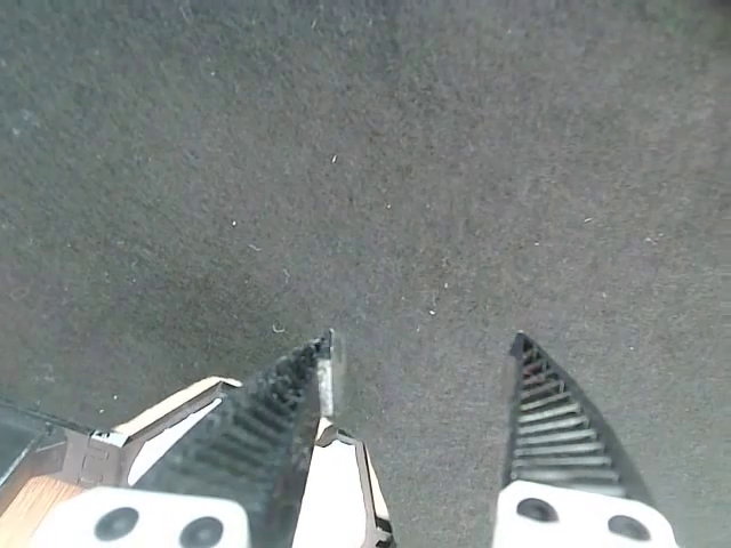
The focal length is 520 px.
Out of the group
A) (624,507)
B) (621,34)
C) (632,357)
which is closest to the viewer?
(624,507)

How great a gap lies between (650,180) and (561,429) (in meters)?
0.118

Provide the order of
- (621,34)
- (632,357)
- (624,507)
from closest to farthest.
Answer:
(624,507) → (621,34) → (632,357)

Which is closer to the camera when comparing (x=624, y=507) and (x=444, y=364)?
(x=624, y=507)

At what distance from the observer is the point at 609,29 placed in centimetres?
15.8

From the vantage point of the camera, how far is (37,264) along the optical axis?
0.201 m

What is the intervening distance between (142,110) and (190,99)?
1.7 centimetres

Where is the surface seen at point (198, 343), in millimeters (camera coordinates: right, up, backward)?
(-67, -32, -214)

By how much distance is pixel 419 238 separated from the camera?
190mm

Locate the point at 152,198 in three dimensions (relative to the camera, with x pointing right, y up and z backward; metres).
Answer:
(-0.075, 0.025, -0.187)

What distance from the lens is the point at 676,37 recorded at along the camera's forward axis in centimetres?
15.8

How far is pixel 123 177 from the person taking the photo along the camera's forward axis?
0.185 meters

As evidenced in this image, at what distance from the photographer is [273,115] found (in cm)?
17.3

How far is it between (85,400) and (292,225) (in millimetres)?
127

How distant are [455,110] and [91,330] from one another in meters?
0.166

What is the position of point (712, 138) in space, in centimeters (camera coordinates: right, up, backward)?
(11.6, 4.2, -17.1)

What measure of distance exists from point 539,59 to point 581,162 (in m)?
0.037

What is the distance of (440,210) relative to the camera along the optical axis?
18.4cm

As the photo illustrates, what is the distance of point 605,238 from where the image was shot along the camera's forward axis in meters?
0.186

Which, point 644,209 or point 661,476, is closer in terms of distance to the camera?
point 644,209

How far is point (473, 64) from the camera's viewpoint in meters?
0.163

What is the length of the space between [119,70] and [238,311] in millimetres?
95
